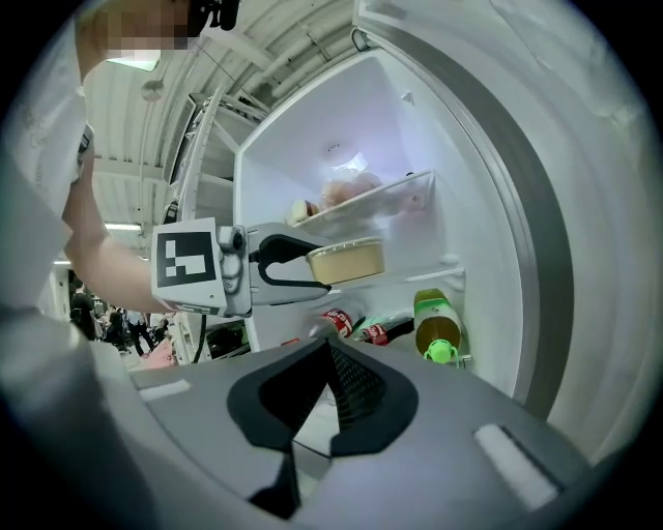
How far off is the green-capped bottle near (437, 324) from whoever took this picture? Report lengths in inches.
9.4 inches.
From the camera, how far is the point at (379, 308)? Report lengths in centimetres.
57.2 centimetres.
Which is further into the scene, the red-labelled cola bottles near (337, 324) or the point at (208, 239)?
The red-labelled cola bottles near (337, 324).
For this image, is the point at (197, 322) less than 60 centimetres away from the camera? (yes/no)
Yes.
